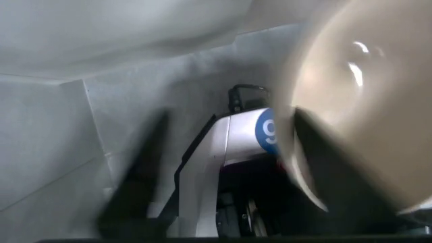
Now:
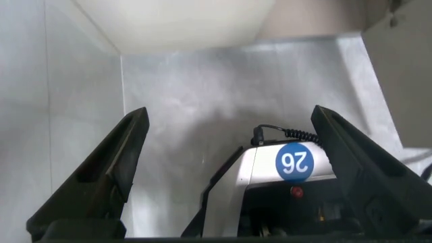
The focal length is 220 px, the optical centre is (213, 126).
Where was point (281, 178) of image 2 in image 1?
[263, 150]
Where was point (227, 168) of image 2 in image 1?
[197, 144]
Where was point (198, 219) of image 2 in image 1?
[173, 200]
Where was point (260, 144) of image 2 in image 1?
[237, 110]
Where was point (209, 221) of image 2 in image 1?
[184, 202]
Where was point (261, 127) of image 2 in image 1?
[238, 88]
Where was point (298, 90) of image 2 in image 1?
[293, 30]
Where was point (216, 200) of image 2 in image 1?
[189, 180]
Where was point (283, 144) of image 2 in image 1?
[264, 108]
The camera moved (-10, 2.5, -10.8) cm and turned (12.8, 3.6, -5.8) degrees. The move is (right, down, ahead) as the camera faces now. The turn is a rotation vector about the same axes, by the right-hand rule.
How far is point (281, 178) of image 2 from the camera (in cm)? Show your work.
Same point in image 1: (263, 150)
Lens distortion: small
Without the rotation = (263, 150) rotated by (-12.8, -3.6, 5.8) degrees = (246, 206)
Shift in x = 246 - 281 = -35 px
Pixels from centre = 246 - 213 = 33 px
Depth = (focal length * move right - pixels from centre * move ahead) / shift = (220 * (-10) - 33 * (-10.8)) / (-35) = (-2200 - (-356.4)) / (-35) = -1843.6 / (-35) = 52.7 cm
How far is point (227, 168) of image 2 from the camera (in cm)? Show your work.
Same point in image 1: (197, 144)
Lens distortion: small
Without the rotation = (197, 144) rotated by (-12.8, -3.6, 5.8) degrees = (178, 193)
Shift in x = 178 - 227 = -49 px
Pixels from centre = 178 - 213 = -35 px
Depth = (focal length * move right - pixels from centre * move ahead) / shift = (220 * (-10) - (-35) * (-10.8)) / (-49) = (-2200 - 378) / (-49) = -2578 / (-49) = 52.6 cm
